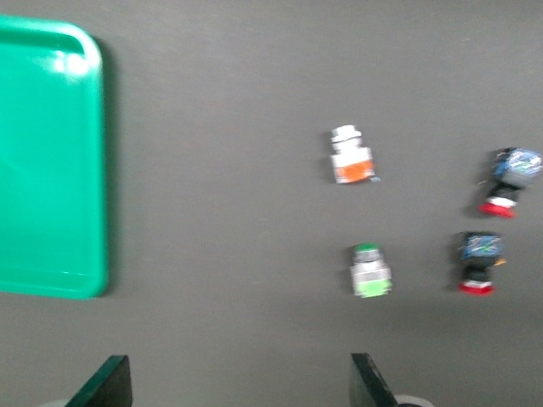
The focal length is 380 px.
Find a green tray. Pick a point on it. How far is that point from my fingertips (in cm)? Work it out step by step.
Where the fingertips would meet: pixel (241, 379), depth ≈ 16.4 cm
Green tray: pixel (30, 235), depth ≈ 50.5 cm
Forward = object depth − fingertip depth = 50.5 − 16.4 = 34.1 cm
Right of the fingertips ≈ -30.7 cm
Down from the fingertips ≈ -6.5 cm
Distance = √(forward² + right² + down²) = √(34.1² + (-30.7)² + (-6.5)²) = 46.3 cm
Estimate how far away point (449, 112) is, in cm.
43.7
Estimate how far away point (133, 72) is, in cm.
44.5
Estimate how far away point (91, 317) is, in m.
0.534
